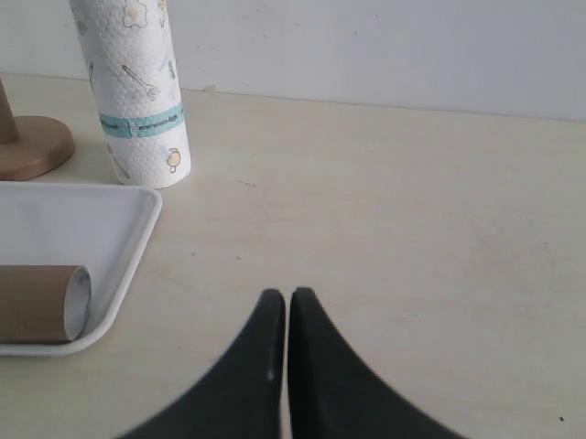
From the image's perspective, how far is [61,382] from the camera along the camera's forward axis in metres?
0.290

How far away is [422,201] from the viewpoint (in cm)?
45.9

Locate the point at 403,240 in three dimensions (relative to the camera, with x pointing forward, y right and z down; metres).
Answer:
(0.410, 0.101, 0.037)

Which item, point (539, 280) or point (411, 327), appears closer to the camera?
point (411, 327)

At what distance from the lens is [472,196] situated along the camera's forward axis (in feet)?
1.543

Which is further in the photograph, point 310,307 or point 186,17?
point 186,17

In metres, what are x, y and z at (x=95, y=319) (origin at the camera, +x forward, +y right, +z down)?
(0.329, -0.142, 0.086)

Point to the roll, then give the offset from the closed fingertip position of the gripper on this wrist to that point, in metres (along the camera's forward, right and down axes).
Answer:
(138, 91), offset (0.288, -0.137, -0.130)

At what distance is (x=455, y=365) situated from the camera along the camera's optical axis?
0.306 m

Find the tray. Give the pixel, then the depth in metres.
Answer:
(81, 229), 0.411 metres

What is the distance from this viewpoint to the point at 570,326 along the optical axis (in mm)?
334

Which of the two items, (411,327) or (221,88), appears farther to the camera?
(221,88)

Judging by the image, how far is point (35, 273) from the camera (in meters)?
0.291

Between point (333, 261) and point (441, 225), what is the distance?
4.66 inches

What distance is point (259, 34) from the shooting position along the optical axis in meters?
0.616

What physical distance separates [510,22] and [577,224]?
10.43 inches

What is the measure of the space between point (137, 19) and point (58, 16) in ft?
1.186

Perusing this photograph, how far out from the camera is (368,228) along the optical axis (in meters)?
0.423

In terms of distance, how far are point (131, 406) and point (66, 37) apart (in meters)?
0.584
